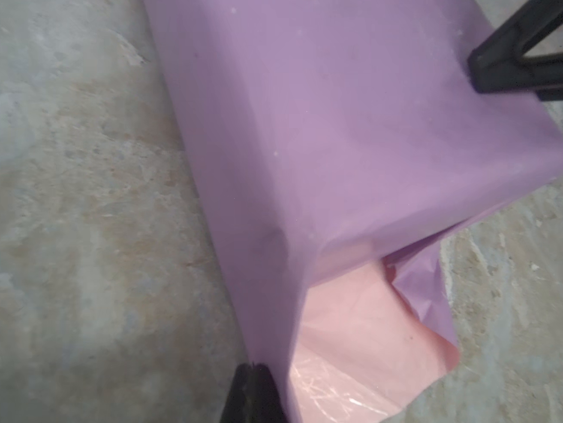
> Between the surface at column 97, row 404 and the surface at column 298, row 131, which is further from where the shot was taken?
the surface at column 97, row 404
> Determine whether the surface at column 334, row 189 or the surface at column 112, row 377 is closer to the camera.
the surface at column 334, row 189
> How far does the surface at column 219, row 5 lie from the point of view of this shot?
77 mm
